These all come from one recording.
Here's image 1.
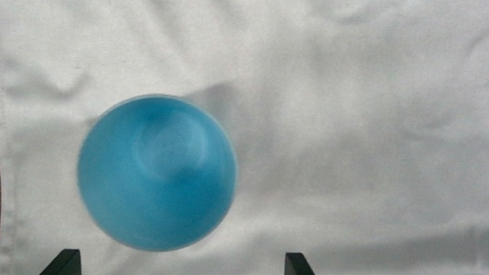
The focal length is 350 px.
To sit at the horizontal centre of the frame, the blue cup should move right.
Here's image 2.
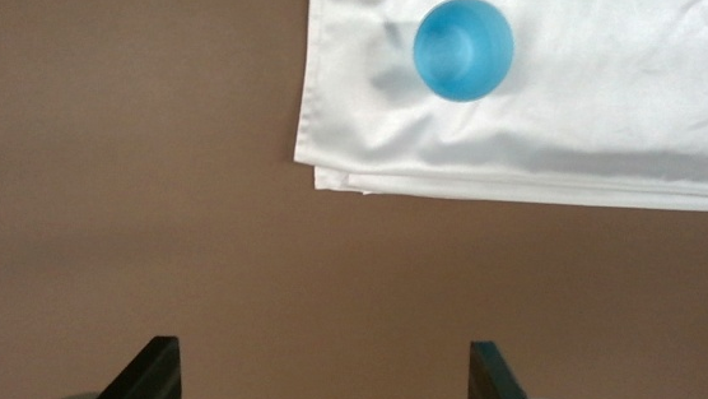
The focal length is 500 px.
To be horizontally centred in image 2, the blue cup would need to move left.
